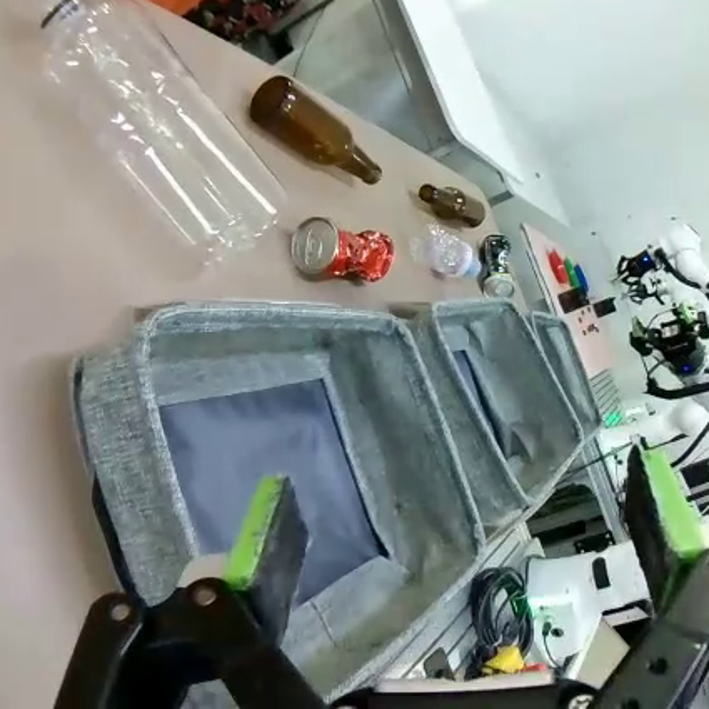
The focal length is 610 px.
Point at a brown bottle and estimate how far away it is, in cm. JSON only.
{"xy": [281, 107], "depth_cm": 54.7}
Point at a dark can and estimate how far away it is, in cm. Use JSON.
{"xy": [496, 249], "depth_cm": 106.0}
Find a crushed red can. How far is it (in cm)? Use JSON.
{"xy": [326, 251], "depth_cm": 53.0}
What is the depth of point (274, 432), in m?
0.428
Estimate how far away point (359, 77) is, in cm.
212.1
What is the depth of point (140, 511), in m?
0.249
